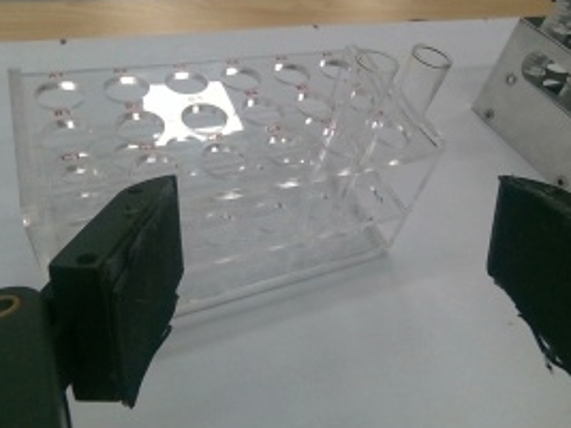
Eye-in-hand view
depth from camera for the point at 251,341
196 mm

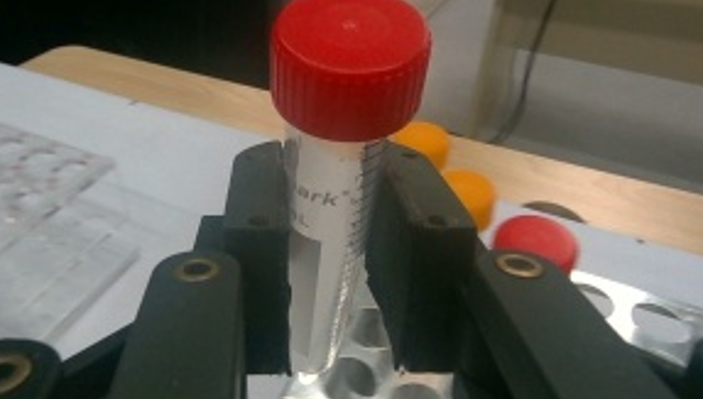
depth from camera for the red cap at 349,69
64 mm

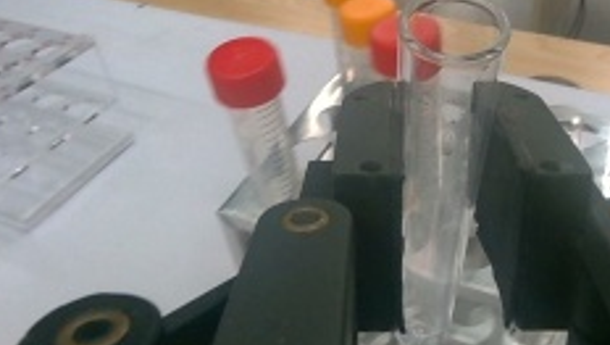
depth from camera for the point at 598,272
66 mm

